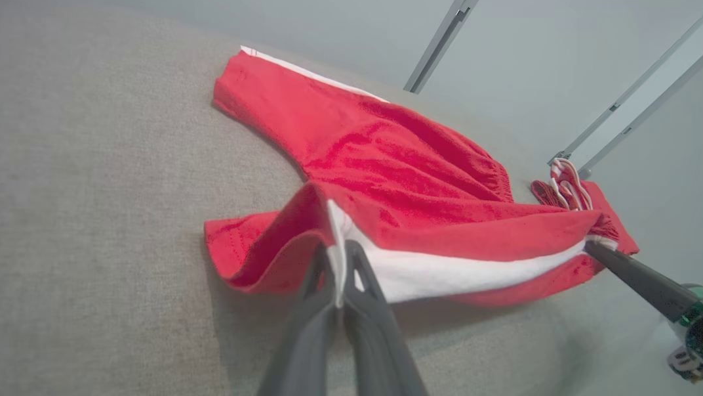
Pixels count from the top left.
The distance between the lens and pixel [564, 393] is 27.0 cm.
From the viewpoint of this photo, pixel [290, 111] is 29.7 cm away.
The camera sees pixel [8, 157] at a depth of 16.0 cm.
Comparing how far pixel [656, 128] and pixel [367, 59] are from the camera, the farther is pixel [656, 128].
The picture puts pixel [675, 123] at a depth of 110.9 cm.
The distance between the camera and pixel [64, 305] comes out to 13.0 cm.
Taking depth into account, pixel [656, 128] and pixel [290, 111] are 144.7 cm apart.
